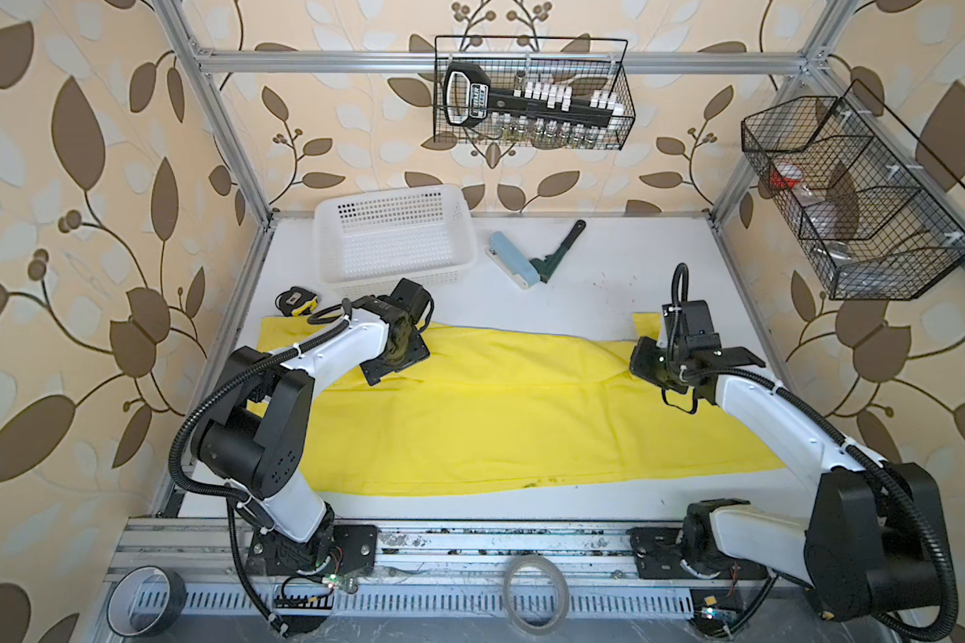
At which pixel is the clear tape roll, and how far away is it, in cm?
(518, 621), 66.4 cm
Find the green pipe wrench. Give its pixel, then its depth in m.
(547, 266), 1.109 m
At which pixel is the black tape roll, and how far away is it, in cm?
(176, 600), 72.2 cm
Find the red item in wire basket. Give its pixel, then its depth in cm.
(790, 175), 82.4 cm
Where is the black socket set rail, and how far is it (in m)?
(469, 97), 0.866 m
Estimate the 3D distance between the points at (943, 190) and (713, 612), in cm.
70.4
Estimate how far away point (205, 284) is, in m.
1.008
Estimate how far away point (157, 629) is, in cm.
66.4
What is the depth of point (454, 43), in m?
0.923
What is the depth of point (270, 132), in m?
1.086
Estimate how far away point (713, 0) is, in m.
0.859
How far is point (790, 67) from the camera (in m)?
0.933
